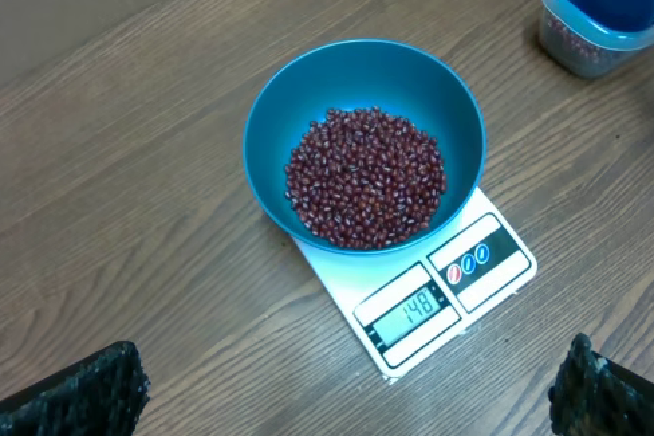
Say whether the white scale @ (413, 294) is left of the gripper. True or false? false
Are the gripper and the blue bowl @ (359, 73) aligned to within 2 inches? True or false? true
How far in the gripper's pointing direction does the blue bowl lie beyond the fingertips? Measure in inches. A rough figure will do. 12 inches
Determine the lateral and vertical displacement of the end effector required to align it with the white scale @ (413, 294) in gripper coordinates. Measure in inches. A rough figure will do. 2 inches to the right, 5 inches down
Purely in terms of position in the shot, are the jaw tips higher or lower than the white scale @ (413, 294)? lower
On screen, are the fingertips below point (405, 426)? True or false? false
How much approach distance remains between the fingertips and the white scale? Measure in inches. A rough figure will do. 8 inches
